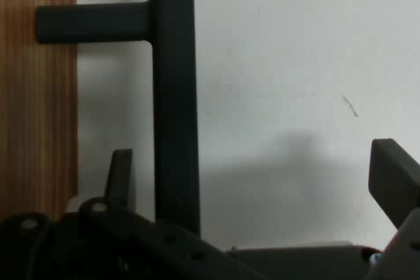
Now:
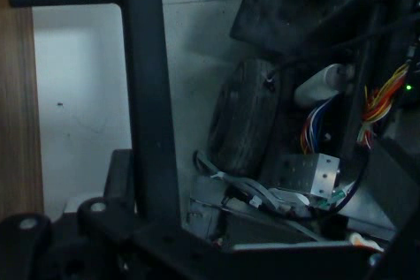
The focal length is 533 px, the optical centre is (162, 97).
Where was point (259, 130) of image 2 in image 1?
out of view
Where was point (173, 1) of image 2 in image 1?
out of view
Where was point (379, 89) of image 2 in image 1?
out of view
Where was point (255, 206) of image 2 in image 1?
out of view
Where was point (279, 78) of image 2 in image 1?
out of view
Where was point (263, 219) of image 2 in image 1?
out of view
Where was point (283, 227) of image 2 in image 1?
out of view
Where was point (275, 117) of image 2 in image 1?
out of view
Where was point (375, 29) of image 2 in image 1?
out of view
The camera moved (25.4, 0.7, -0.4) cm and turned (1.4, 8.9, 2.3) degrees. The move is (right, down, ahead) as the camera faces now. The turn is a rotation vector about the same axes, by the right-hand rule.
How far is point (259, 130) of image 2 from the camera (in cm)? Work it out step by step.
Match in image 1: out of view, so can't triangulate
Depth ≈ 63.3 cm
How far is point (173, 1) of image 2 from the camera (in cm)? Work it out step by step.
Match in image 1: out of view, so can't triangulate
Depth ≈ 75.9 cm
